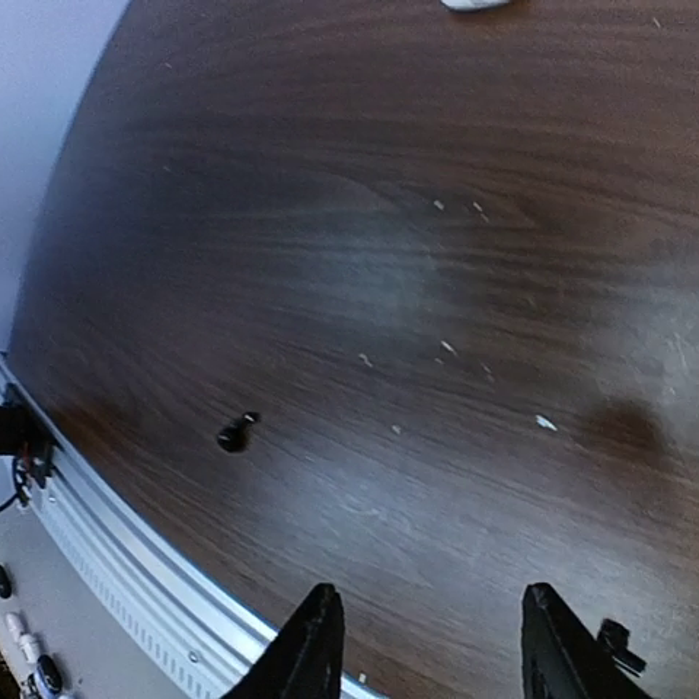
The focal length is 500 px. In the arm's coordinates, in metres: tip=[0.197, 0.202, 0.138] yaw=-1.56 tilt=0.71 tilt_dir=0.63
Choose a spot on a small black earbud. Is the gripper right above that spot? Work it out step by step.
Small black earbud: pixel (233, 436)
Where the gripper would land: (561, 506)
Offset right in the image ~ -0.202 m
Offset up in the image ~ 0.030 m
Image right, in the arm's axes = (cos(yaw), sin(yaw)) = (cos(-1.56), sin(-1.56)) = (0.011, -1.000)
Image up, in the arm's axes = (-sin(yaw), cos(yaw)) = (1.000, 0.011)
Move = offset right * image right + offset up * image up = -0.202 * (0.011, -1.000) + 0.030 * (1.000, 0.011) = (0.028, 0.202) m
New position = tip + move = (0.197, 0.202) + (0.028, 0.202) = (0.225, 0.404) m
Distance to move = sqrt(0.028**2 + 0.202**2) = 0.204 m
Lined up (within 0.02 m)? 0.204 >= 0.02, so no
